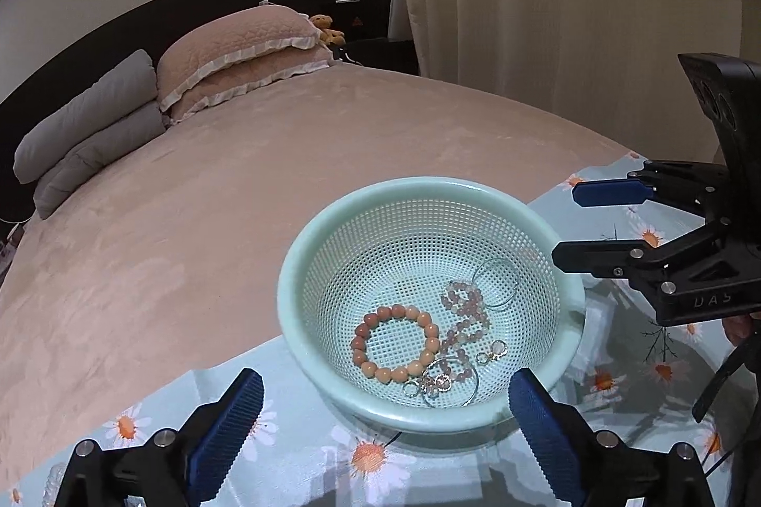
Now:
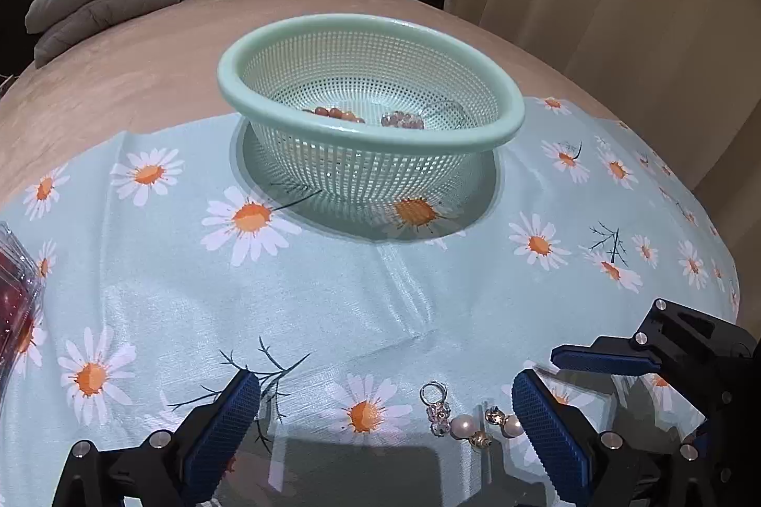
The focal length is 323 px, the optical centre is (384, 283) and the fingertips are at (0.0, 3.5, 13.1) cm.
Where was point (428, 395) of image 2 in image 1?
out of view
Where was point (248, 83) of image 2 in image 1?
[311, 327]
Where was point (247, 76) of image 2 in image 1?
[308, 314]
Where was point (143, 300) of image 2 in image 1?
out of view
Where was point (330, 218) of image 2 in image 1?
[435, 438]
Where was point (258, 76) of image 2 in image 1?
[315, 300]
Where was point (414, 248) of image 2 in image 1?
[510, 441]
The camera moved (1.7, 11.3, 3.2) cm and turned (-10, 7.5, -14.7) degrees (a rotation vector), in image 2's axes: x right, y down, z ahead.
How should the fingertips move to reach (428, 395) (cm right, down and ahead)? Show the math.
In image 1: out of view, so can't triangulate
Depth by eye ≈ 15.0 cm
Right of the camera ≈ 2.1 cm
Down from the camera ≈ 5.5 cm
From the fingertips = (right, down, depth) - fingertips = (2.1, 5.5, 15.0) - (0.0, 3.5, 13.1) = (2.1, 2.0, 1.9) cm
Between the fingers? no
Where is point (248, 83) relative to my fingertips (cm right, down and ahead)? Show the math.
In image 1: (311, 327)
Lens distortion: too large to triangulate
Depth by eye ≈ 17.9 cm
Right of the camera ≈ -9.6 cm
Down from the camera ≈ -14.1 cm
From the fingertips = (right, down, depth) - fingertips = (-9.6, -14.1, 17.9) - (0.0, 3.5, 13.1) = (-9.6, -17.6, 4.8) cm
Between the fingers? no
